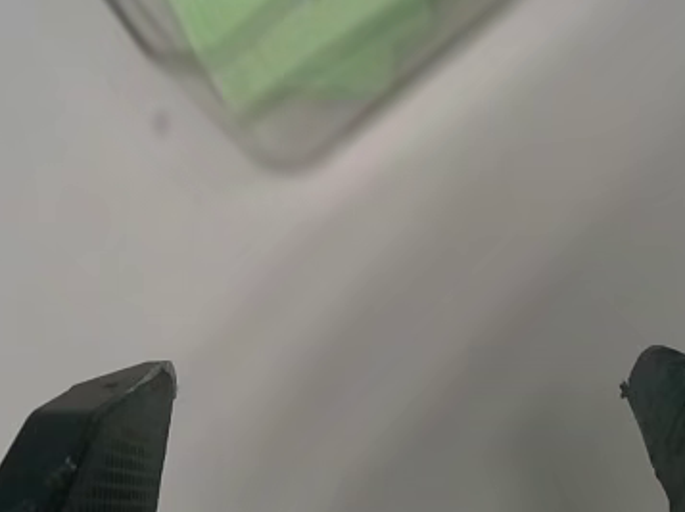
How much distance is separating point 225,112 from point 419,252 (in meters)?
0.073

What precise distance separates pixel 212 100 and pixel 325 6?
0.140 feet

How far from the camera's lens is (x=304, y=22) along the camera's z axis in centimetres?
21.1

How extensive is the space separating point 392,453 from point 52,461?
0.111 meters

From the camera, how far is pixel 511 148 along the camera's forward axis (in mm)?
194

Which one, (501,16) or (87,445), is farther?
(501,16)

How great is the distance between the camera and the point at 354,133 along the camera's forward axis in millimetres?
207

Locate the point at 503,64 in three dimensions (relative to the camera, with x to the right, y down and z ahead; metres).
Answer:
(0.042, -0.050, 0.200)

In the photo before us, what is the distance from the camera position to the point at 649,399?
9.8 centimetres

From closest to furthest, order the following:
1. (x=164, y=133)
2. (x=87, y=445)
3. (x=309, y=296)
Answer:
(x=87, y=445)
(x=309, y=296)
(x=164, y=133)

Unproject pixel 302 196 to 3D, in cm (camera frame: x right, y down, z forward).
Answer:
(-1.1, -1.6, 20.7)

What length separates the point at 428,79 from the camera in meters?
0.206

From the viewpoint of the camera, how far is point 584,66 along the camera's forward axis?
194 mm

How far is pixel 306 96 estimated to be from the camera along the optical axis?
20.7cm

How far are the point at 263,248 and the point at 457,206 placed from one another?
0.174 feet

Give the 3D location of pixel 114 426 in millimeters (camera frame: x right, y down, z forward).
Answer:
(-23, 17, 75)

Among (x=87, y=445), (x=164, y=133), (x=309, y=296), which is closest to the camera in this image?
(x=87, y=445)

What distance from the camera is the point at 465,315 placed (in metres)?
0.181

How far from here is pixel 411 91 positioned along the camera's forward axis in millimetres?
207

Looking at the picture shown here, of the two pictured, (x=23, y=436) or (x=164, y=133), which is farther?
(x=164, y=133)

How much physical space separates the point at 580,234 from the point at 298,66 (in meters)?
0.087

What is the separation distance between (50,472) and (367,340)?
12.5cm
